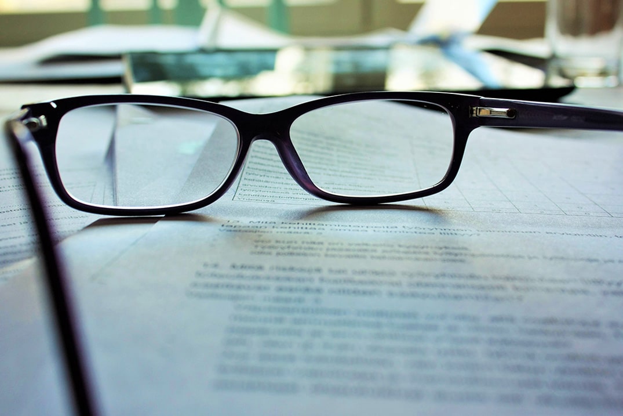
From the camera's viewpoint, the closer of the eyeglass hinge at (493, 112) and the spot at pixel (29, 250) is the spot at pixel (29, 250).
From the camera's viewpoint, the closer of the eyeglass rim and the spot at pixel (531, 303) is the spot at pixel (531, 303).
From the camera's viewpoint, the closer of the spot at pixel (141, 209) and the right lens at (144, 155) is the spot at pixel (141, 209).
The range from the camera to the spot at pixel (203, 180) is 0.212 m.
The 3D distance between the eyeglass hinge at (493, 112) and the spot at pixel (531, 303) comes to 0.071 m.
